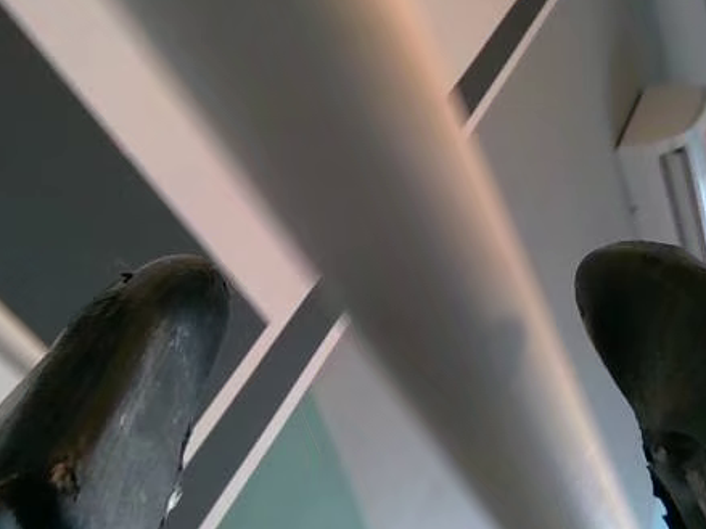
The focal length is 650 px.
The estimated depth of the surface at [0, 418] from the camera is 6.3cm.
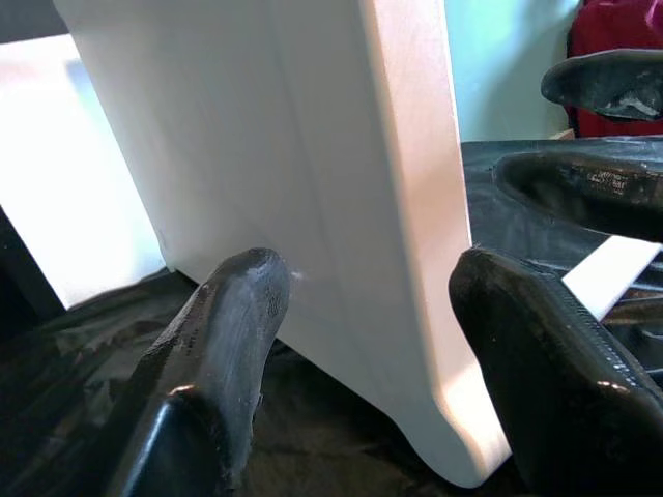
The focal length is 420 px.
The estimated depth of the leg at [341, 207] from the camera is 18.8cm.
